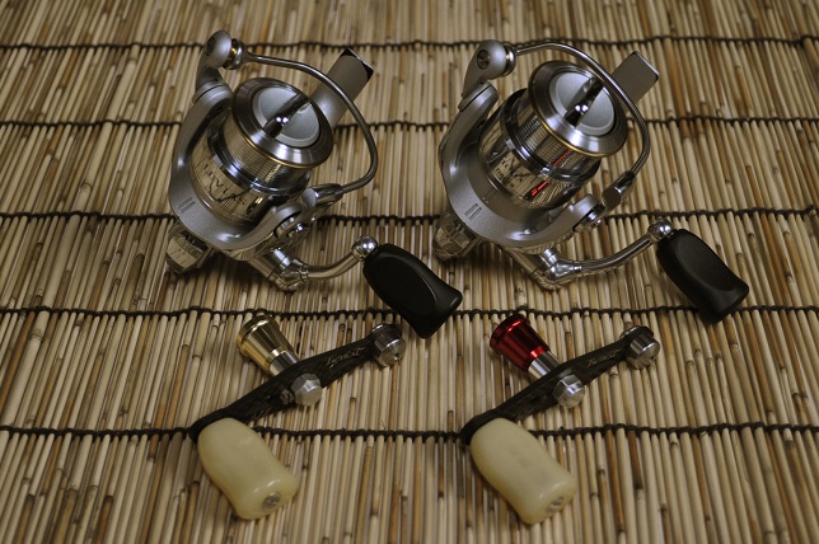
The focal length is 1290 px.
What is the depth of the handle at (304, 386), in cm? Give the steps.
Edge pixels: (392, 324), (241, 518)
Actual size ≈ 9.8 cm
Size in pixels = √((392 − 241)² + (518 − 324)²) = 246 px
Distance from the camera = focal length × actual size ÷ size in pixels = 1290 × 9.8 ÷ 246 = 51.4 cm
